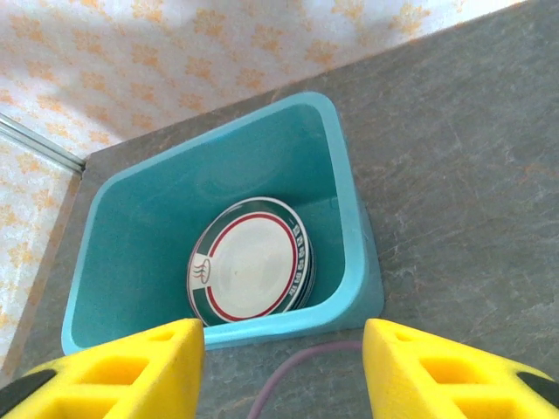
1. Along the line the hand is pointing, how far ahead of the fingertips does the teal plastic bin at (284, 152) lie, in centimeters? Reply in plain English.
Only counting the approach direction, the teal plastic bin at (284, 152) is forward of the fingertip plane by 32.1 cm.
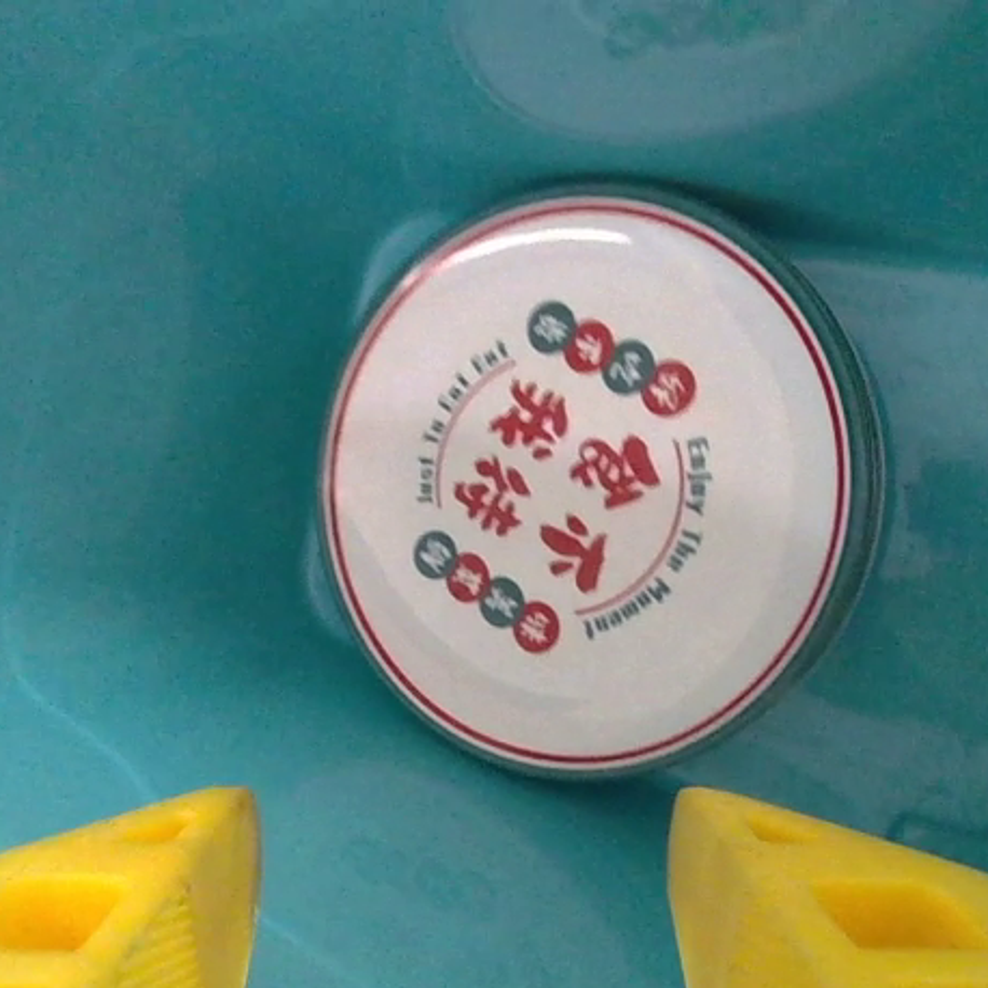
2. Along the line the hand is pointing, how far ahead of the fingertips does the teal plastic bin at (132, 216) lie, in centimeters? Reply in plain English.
Only counting the approach direction, the teal plastic bin at (132, 216) is forward of the fingertip plane by 20.4 cm.
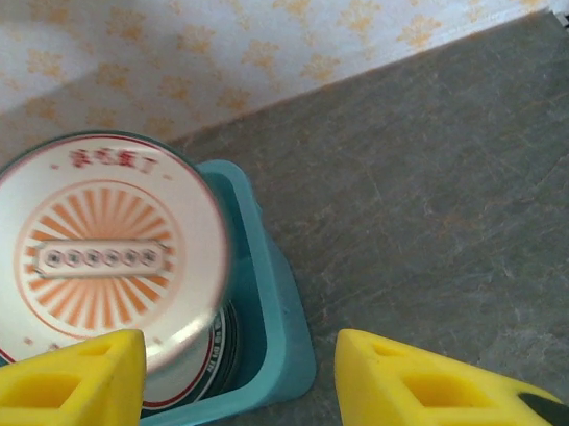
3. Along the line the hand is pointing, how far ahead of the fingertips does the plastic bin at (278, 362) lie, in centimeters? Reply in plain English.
Only counting the approach direction, the plastic bin at (278, 362) is forward of the fingertip plane by 13.7 cm.
